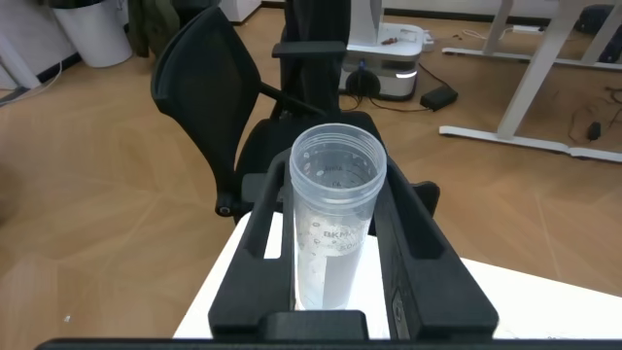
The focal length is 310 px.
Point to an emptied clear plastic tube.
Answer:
(333, 219)

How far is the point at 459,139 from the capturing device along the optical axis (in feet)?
5.22

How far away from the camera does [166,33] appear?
77.61 inches

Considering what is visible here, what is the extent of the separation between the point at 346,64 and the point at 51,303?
1722mm

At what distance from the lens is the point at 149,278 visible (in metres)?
1.15

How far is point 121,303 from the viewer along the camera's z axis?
109.3 centimetres

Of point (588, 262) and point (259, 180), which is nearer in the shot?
point (259, 180)

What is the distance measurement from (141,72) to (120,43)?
1.181ft

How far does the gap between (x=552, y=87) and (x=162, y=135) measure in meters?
2.32

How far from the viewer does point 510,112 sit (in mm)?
1430

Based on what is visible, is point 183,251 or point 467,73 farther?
point 467,73

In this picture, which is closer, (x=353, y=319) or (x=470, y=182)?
(x=353, y=319)

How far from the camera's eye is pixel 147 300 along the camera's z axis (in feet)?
3.59

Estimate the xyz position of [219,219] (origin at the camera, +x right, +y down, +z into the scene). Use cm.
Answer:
(-36.6, 19.1, 132.9)

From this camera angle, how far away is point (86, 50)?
7.476 feet

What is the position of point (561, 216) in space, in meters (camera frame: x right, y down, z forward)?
(1.028, 0.170, 1.249)

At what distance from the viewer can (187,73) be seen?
1.955 ft

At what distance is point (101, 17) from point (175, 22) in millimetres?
684
